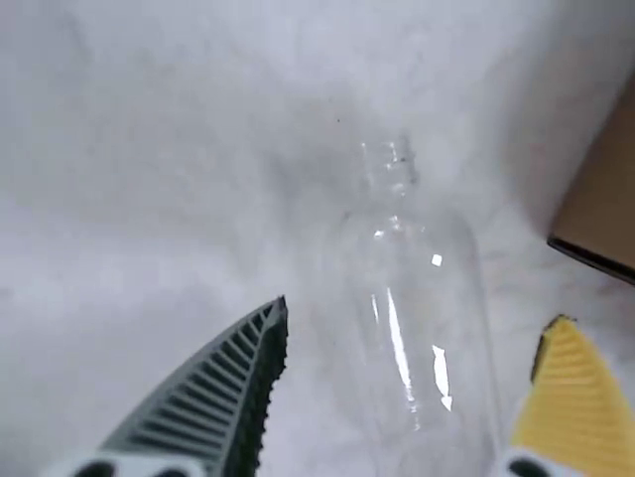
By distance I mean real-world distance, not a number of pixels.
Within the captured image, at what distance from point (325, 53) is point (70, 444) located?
15.5cm

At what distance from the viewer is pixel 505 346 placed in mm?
163

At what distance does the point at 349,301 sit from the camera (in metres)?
0.152

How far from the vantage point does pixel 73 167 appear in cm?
13.3

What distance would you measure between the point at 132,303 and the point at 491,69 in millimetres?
137

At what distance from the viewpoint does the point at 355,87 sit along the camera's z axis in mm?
138

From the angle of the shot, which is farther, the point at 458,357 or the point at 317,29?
the point at 458,357

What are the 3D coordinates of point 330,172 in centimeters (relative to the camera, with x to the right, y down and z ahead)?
(0.4, -2.1, 14.2)

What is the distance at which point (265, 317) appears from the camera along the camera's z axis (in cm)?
11.7

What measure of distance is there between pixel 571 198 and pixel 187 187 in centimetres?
12.5

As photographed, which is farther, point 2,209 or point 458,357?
point 458,357

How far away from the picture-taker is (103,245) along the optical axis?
0.139 meters

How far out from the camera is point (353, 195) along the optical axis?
14.5 cm

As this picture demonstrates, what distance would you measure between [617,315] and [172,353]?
0.527ft

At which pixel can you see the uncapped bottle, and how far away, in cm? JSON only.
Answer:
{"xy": [417, 328], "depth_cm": 15.7}

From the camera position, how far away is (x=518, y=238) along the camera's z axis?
6.10 inches

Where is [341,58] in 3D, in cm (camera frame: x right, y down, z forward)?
(0.7, -5.5, 13.6)
